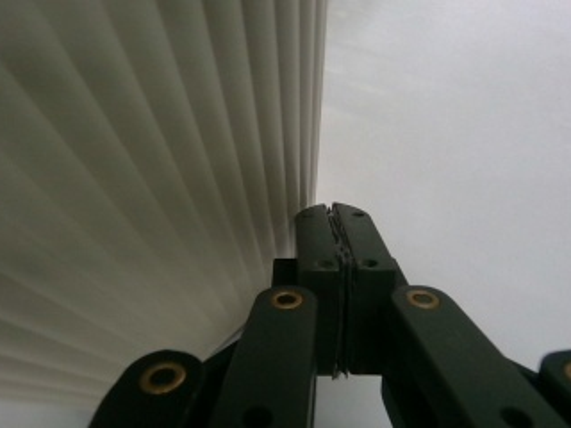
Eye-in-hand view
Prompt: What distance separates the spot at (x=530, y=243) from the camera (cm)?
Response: approx. 13.5 cm

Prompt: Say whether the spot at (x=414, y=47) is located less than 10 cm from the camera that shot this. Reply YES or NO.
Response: NO

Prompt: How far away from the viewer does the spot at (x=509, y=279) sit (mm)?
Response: approx. 129 mm

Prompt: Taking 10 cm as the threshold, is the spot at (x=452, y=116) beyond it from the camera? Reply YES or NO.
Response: YES

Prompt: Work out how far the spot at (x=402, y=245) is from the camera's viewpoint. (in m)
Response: approx. 0.137 m

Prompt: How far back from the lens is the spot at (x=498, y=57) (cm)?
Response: approx. 18.1 cm

